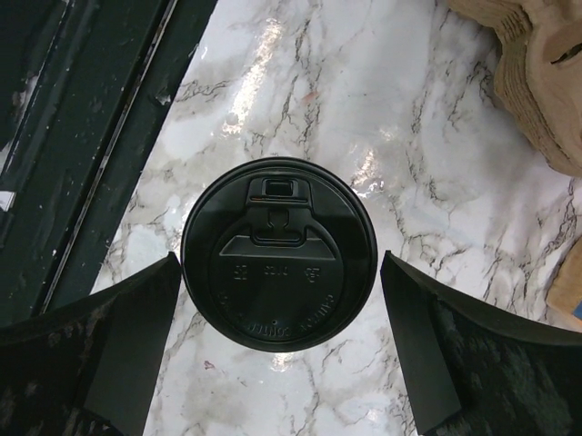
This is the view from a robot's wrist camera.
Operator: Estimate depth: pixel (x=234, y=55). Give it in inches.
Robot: 10.3 in
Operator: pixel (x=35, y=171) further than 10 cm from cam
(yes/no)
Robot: yes
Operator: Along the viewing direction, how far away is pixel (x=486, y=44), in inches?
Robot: 10.1 in
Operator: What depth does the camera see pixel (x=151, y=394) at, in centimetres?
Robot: 12.2 cm
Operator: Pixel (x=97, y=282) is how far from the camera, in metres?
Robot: 0.278 m
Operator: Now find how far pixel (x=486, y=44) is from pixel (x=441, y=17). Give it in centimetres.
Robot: 3.8 cm
